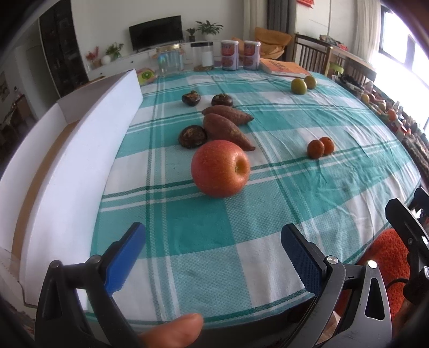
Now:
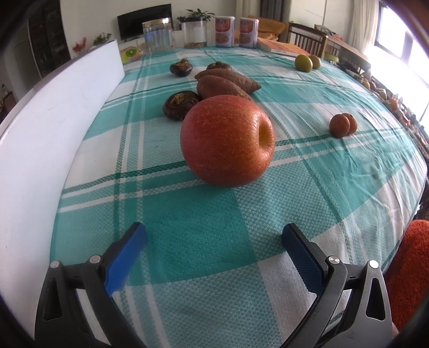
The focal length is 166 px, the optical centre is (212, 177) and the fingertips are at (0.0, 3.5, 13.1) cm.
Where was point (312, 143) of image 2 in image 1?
[288, 165]
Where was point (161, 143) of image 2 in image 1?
[177, 166]
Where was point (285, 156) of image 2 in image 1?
[263, 176]
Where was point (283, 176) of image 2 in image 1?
[259, 190]
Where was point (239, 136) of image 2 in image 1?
[222, 170]
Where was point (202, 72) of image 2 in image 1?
[207, 109]
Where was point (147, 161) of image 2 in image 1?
[168, 178]
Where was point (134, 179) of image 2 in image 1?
[159, 190]
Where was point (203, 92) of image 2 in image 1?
[207, 127]
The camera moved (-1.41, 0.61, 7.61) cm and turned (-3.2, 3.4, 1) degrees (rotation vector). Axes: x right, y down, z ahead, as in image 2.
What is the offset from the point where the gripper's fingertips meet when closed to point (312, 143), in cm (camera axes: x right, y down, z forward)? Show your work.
Match in image 1: (288, 165)
Lens distortion: too large to triangulate
Depth ≈ 16.3 cm
Right of the camera ≈ 11.5 cm
Down from the camera ≈ -3.9 cm
From the fingertips = (right, down, depth) − fingertips = (11.5, -3.9, 16.3) − (0.0, 3.5, 13.1) = (11.5, -7.4, 3.2) cm
Between the fingers? no
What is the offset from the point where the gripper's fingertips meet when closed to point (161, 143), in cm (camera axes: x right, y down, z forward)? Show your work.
Match in image 1: (177, 166)
Lens distortion: too large to triangulate
Depth ≈ 16.1 cm
Right of the camera ≈ -5.2 cm
Down from the camera ≈ -3.4 cm
From the fingertips = (right, down, depth) − fingertips = (-5.2, -3.4, 16.1) − (0.0, 3.5, 13.1) = (-5.2, -6.9, 3.0) cm
Between the fingers? no
